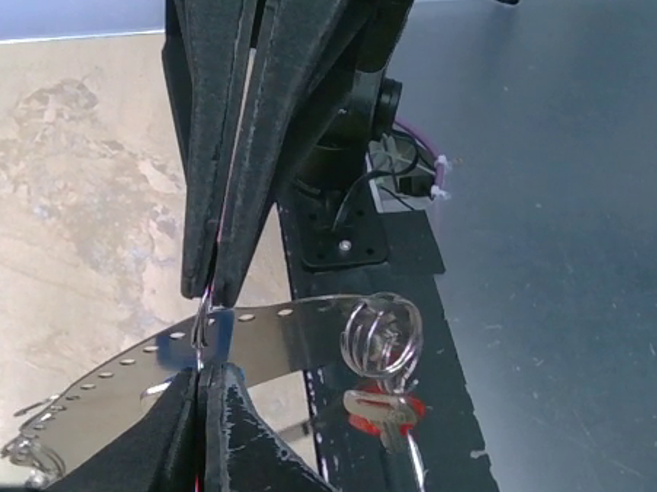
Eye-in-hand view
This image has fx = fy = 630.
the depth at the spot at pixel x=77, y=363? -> 44.1 cm
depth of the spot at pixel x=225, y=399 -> 12.0 cm
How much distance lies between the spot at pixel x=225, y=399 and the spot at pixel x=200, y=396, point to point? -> 0.6 cm
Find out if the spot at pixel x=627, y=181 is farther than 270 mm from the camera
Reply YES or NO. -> YES
